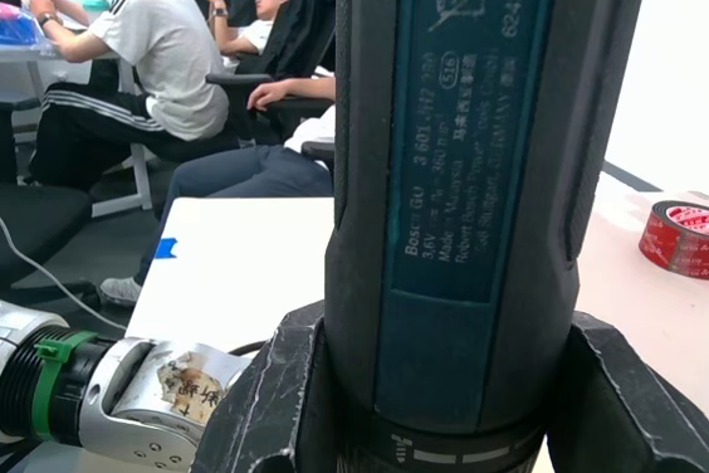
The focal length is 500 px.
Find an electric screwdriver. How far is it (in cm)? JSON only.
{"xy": [480, 68], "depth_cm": 5.4}
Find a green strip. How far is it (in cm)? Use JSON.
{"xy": [55, 351], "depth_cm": 23.8}
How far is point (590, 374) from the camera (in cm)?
6.9
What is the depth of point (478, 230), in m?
0.058
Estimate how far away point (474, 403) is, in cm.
6.7
